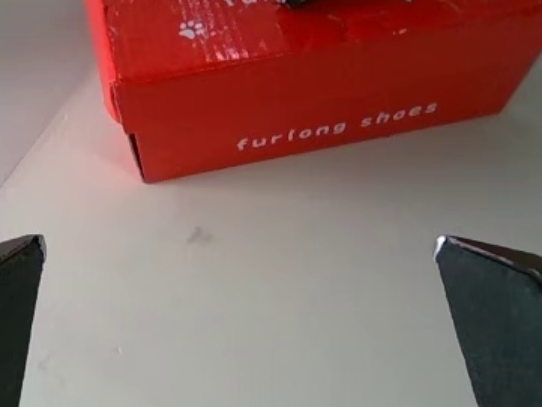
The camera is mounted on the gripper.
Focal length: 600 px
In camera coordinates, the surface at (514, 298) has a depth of 83 mm.
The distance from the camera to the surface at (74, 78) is 289 mm.
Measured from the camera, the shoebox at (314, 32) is 227 mm away.
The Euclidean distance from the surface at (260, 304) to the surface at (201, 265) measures 30 mm.
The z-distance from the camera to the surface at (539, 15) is 242 mm.
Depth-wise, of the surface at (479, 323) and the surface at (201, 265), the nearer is the surface at (479, 323).
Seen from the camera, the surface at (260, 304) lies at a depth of 246 mm.
